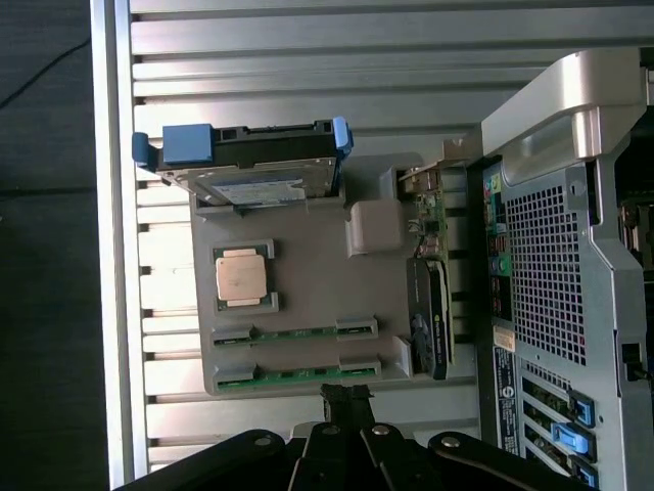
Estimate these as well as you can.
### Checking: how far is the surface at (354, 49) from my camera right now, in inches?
approx. 15.1 inches

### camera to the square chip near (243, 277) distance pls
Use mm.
approx. 353 millimetres

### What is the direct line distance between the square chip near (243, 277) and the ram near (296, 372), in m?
approx. 0.097 metres

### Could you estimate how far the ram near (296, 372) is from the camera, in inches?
approx. 14.1 inches

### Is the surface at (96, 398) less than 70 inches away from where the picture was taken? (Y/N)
Y

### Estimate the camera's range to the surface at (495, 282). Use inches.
approx. 13.8 inches

